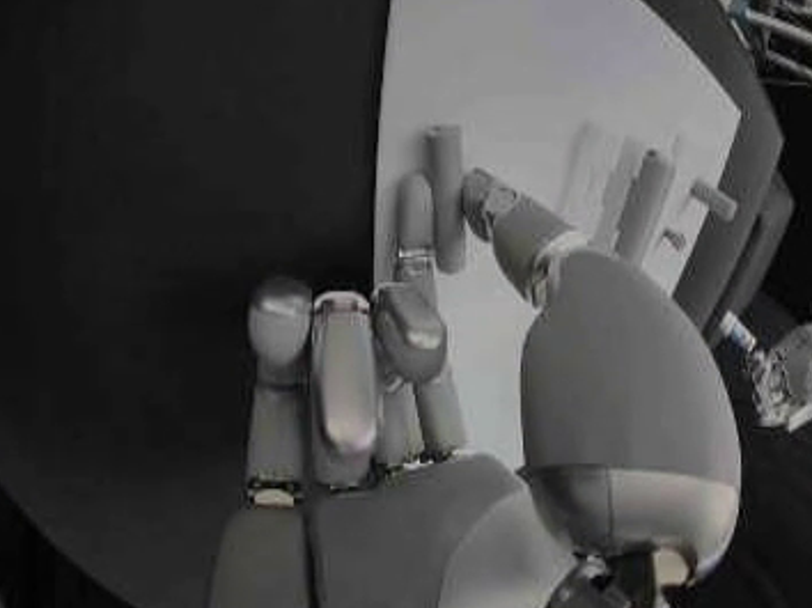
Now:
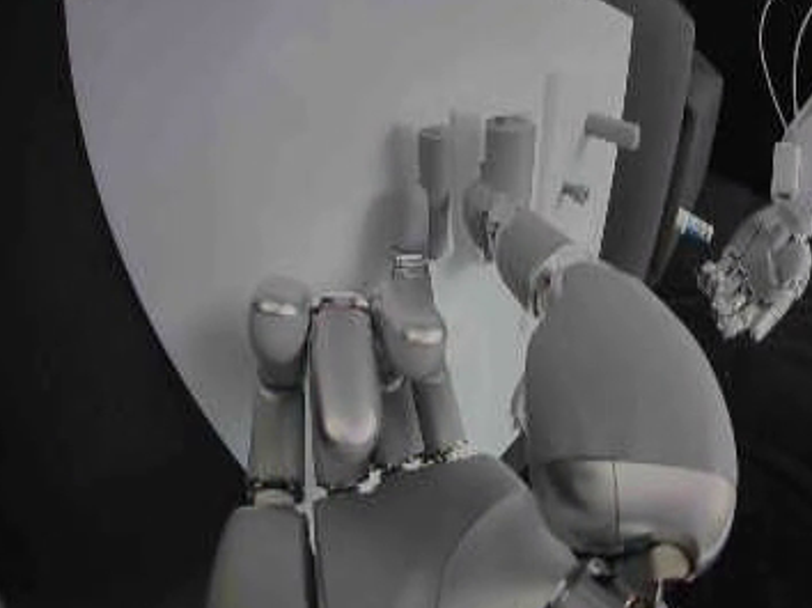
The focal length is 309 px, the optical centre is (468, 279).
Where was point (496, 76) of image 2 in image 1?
[651, 116]
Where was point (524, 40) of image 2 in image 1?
[673, 98]
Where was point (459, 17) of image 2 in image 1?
[643, 60]
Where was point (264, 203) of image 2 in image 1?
[500, 116]
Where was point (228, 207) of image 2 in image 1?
[477, 102]
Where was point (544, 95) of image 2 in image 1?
[673, 147]
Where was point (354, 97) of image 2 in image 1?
[575, 79]
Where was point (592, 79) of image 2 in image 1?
[704, 151]
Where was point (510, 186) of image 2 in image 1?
[651, 201]
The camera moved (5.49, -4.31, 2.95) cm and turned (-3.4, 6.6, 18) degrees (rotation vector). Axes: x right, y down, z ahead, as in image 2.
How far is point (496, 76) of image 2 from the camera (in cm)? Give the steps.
In image 1: (651, 116)
Lens distortion: too large to triangulate
Estimated depth: about 15.6 cm
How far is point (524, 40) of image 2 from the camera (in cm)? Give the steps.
In image 1: (673, 98)
Lens distortion: too large to triangulate
Estimated depth: about 16.1 cm
